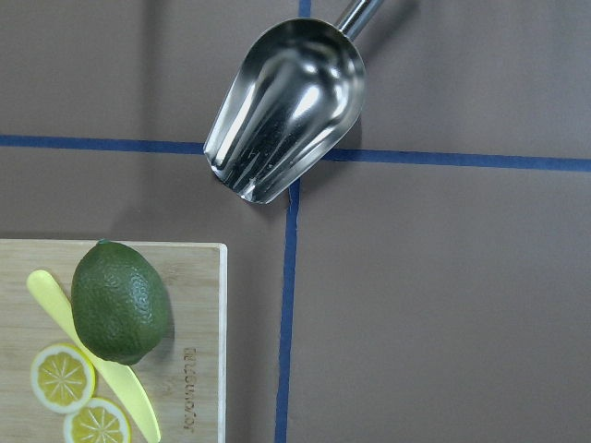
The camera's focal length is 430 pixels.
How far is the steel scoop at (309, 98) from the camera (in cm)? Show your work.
True size ≈ 9.7 cm
Endpoints: (242, 64), (355, 121)
Size in pixels = √((355 - 242)² + (121 - 64)²) = 127 px
Distance = focal length · true size / size in pixels = 430 · 9.7 / 127 = 32.8 cm
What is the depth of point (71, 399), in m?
0.356
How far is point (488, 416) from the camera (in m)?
0.356
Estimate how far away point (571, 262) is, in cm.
35.0
